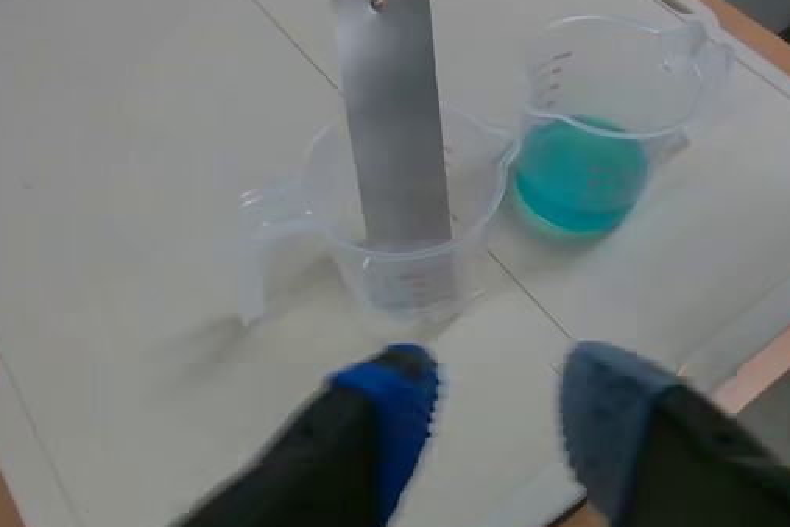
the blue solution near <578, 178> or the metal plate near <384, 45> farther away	blue solution
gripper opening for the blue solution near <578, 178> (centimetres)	7.2
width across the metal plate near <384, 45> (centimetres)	4.2
